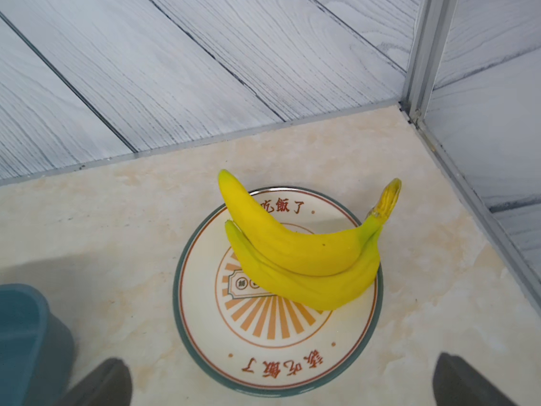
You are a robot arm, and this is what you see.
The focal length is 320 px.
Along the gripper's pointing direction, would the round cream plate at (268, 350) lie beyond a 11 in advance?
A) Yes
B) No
B) No
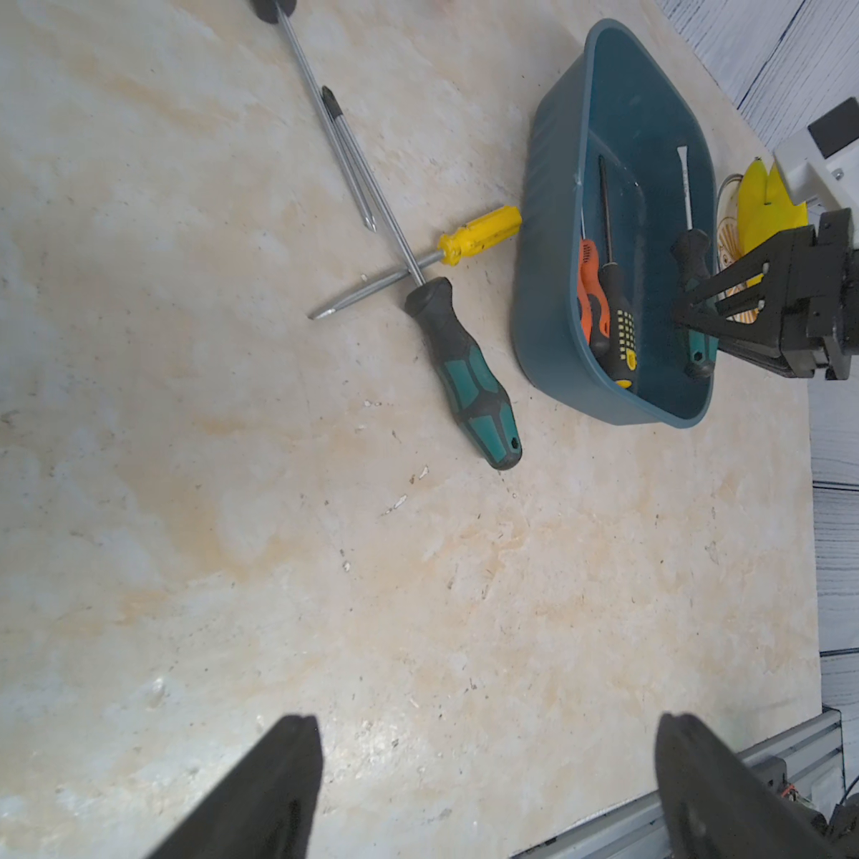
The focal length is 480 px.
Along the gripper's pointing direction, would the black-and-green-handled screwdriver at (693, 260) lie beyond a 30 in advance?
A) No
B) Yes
A) No
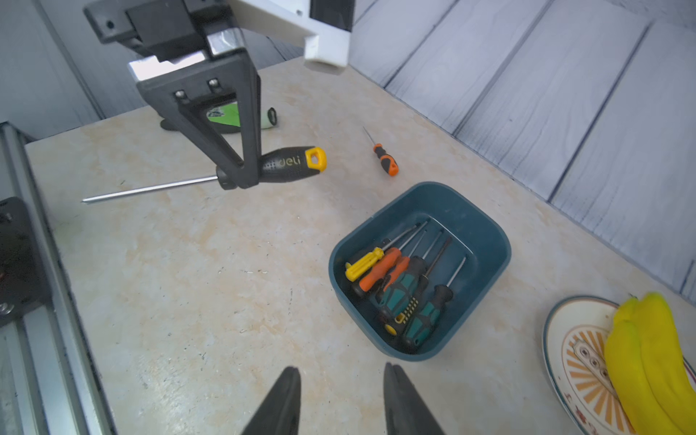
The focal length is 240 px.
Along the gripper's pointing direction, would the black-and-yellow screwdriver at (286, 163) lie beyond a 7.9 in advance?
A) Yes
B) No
B) No
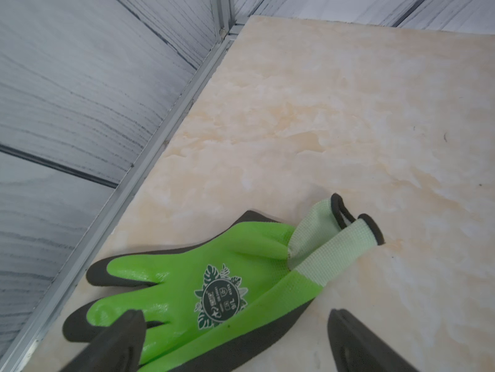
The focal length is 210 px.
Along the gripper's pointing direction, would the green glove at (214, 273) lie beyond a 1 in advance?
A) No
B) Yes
B) Yes
